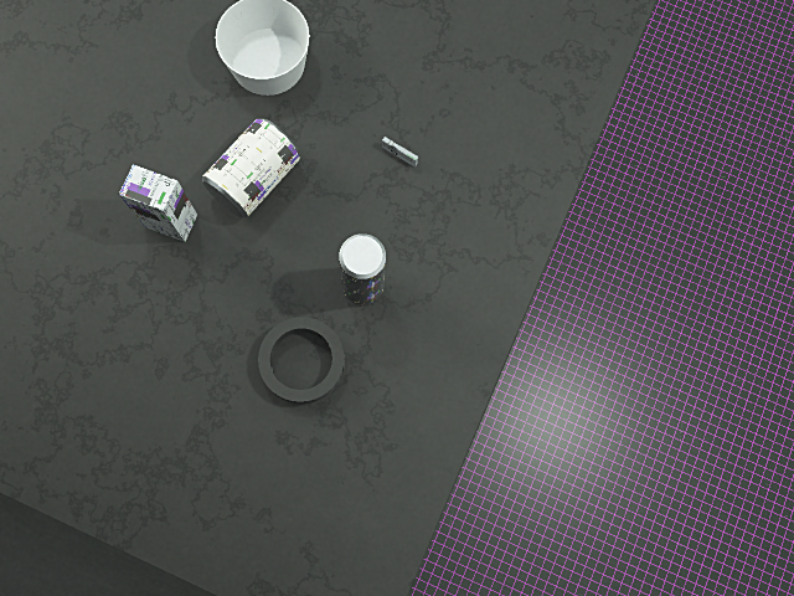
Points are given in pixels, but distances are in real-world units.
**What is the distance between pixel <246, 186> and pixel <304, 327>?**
19cm

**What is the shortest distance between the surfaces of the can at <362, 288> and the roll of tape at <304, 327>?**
5cm

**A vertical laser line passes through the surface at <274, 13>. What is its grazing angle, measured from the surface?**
9 degrees

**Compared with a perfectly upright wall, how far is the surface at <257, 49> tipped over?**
90 degrees

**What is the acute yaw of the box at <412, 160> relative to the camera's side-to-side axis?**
32 degrees

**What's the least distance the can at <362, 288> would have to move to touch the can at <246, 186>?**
14cm

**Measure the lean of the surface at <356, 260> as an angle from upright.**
90 degrees

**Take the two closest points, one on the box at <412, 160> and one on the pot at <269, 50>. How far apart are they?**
14cm

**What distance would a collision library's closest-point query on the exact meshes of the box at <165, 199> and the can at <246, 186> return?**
3cm

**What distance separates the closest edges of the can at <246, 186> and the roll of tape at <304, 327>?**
14cm

